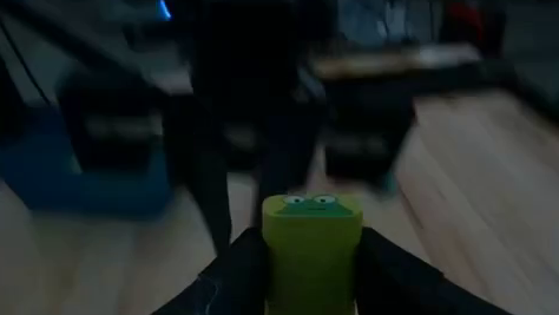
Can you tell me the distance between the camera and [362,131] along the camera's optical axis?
0.223 metres

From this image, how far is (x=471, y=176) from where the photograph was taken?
428 mm

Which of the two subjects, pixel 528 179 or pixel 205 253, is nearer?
pixel 205 253

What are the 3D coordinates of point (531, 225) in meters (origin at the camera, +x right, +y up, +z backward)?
(0.239, -0.065, -0.362)

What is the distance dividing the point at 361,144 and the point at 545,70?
2.963m

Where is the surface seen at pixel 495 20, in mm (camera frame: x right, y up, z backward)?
(1367, 861, -2478)

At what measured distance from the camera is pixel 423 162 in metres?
0.455

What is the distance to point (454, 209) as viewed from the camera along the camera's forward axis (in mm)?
386

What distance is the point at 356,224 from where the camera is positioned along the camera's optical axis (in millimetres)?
90

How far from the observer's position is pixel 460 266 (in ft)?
1.076

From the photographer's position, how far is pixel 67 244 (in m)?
0.371

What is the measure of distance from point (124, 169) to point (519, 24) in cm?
394.7

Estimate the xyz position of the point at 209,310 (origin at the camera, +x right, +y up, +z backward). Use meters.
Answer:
(-0.011, -0.024, -0.059)

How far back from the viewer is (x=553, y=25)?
3.259 meters

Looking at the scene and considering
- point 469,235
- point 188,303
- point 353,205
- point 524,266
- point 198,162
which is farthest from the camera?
point 469,235

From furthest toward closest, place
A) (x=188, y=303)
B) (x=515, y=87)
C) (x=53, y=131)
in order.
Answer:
1. (x=515, y=87)
2. (x=53, y=131)
3. (x=188, y=303)

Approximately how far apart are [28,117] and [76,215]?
0.212 metres

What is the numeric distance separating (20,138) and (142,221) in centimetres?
17.3

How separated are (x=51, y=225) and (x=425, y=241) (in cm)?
37.9

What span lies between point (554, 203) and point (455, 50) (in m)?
0.404

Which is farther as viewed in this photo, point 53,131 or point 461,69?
point 461,69

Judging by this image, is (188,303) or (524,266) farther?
(524,266)

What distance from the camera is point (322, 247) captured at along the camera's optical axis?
9.0 centimetres
